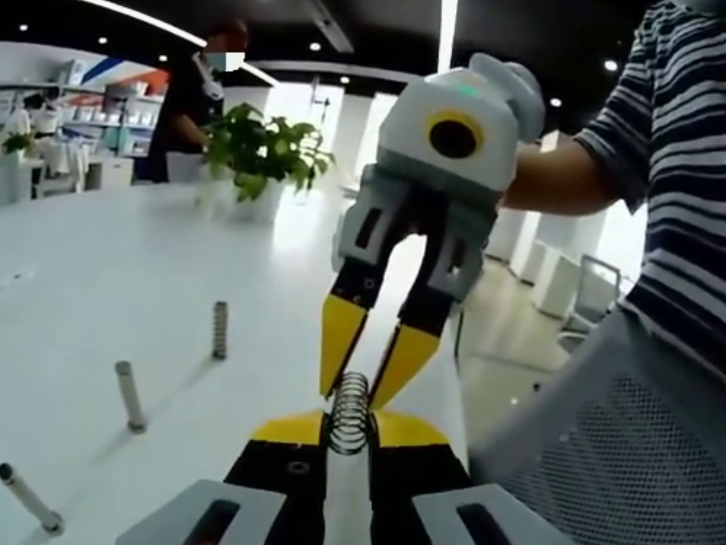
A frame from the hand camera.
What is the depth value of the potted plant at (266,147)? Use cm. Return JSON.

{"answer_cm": 74.5}

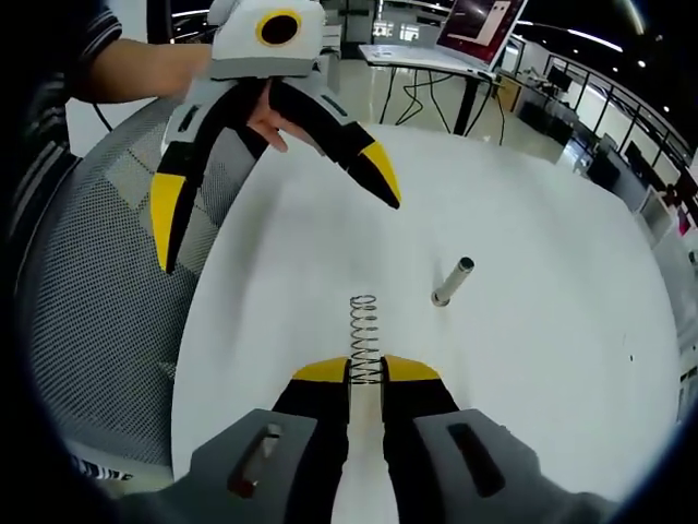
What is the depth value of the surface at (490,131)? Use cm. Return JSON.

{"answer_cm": 246.0}

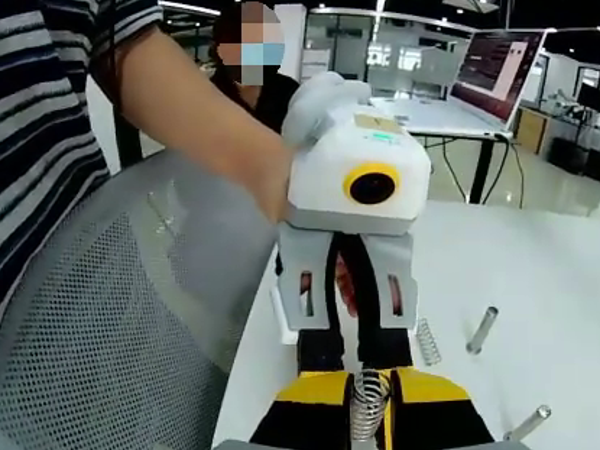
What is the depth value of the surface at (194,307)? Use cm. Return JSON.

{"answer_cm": 28.8}

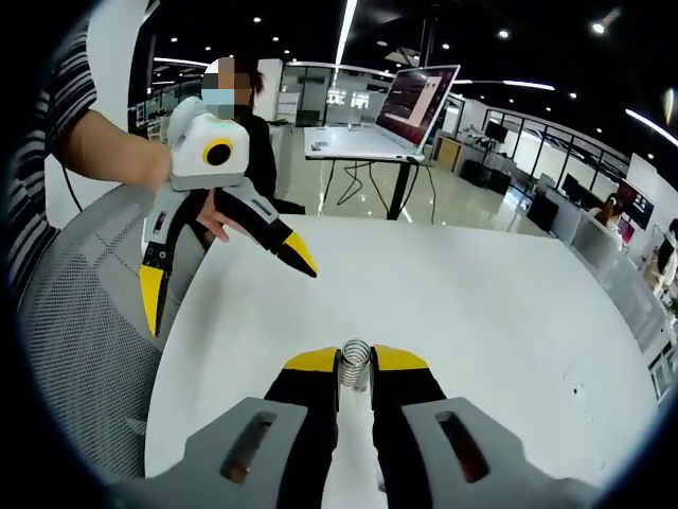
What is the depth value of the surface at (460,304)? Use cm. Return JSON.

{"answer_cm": 31.9}

